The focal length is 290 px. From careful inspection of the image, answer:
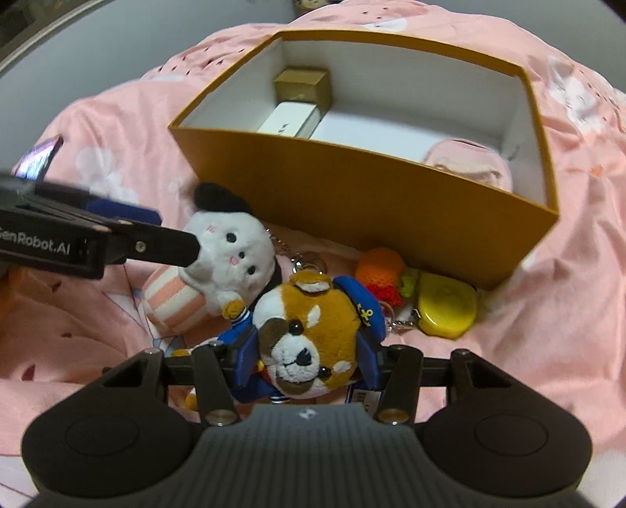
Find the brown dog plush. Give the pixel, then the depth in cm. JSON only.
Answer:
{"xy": [308, 332], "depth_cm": 13.3}

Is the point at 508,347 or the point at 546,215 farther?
the point at 508,347

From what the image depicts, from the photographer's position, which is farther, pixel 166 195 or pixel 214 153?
pixel 166 195

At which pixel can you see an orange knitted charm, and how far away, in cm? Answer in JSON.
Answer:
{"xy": [379, 269], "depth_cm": 22.1}

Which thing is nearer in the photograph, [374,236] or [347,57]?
[374,236]

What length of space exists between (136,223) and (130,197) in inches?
6.82

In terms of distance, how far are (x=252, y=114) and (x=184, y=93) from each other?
0.132 m

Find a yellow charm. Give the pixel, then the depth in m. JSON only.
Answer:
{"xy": [446, 308], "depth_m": 0.212}

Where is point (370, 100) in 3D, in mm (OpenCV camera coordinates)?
(82, -215, 337)

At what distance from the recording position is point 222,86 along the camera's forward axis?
0.814ft

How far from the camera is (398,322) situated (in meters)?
0.222

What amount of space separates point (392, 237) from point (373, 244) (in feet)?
0.078

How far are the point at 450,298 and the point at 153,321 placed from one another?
23.1cm

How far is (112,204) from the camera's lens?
0.508 ft

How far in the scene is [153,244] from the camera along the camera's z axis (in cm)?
12.7

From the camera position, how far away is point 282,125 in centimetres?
31.2

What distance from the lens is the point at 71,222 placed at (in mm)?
78

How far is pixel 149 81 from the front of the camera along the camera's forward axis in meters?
0.318

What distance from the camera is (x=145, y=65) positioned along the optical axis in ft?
3.245

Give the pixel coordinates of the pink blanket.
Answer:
(567, 305)

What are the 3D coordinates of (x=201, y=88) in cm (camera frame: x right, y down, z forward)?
(-16.0, -26.3, 36.3)
